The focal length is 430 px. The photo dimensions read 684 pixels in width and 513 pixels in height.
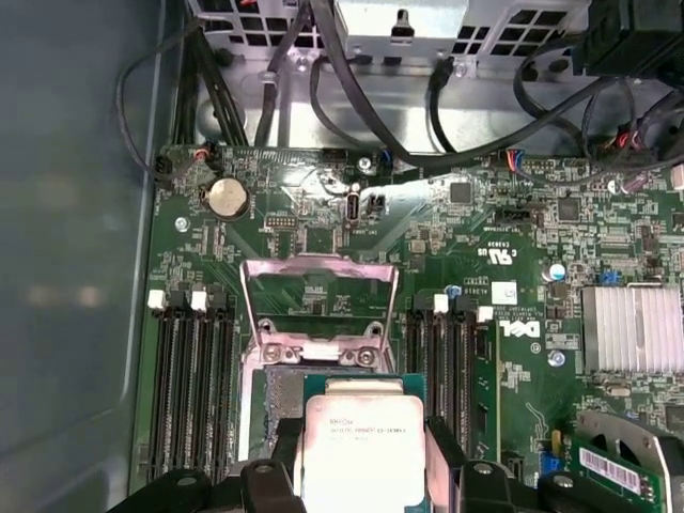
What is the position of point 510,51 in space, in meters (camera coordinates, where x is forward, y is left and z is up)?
(0.239, -0.097, 0.119)

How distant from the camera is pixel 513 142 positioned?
0.718ft

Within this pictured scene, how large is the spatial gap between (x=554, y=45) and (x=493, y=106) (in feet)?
0.138

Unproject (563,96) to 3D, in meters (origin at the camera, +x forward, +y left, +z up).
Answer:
(0.250, -0.133, 0.098)

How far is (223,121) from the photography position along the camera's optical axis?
238 millimetres

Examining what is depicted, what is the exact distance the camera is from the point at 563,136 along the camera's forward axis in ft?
0.802

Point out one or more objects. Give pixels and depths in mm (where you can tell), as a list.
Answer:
- chip [358, 444]: 144 mm
- cover [321, 264]
- socket [278, 397]: 207 mm

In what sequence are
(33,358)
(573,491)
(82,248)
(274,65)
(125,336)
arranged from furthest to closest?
1. (274,65)
2. (125,336)
3. (82,248)
4. (33,358)
5. (573,491)

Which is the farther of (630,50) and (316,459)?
(630,50)

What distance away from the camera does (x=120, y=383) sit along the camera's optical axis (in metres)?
0.198

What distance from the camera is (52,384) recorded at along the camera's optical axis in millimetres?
151

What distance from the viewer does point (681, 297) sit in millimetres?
217

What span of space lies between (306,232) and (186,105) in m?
0.107

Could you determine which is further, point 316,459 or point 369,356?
point 369,356

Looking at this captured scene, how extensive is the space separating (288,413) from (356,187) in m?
0.116

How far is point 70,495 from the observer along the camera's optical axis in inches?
6.46

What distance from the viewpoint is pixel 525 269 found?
0.221 metres

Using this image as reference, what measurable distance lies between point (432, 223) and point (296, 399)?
11.3cm
